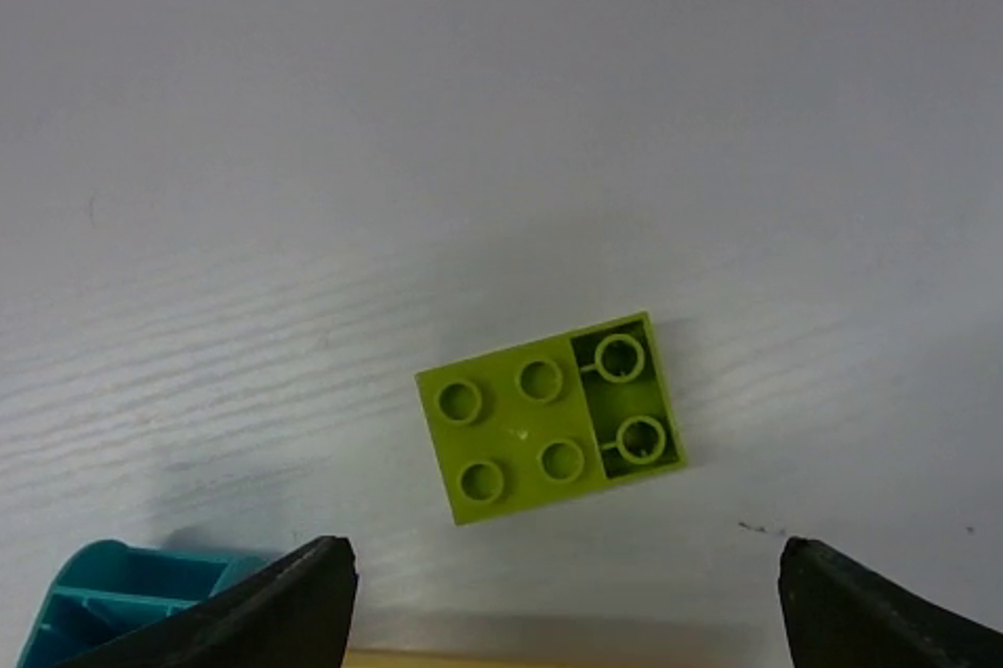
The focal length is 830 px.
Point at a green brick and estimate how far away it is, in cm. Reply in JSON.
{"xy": [562, 416], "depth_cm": 16.1}
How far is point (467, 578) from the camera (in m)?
0.182
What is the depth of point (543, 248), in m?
0.178
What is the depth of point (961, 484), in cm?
17.8
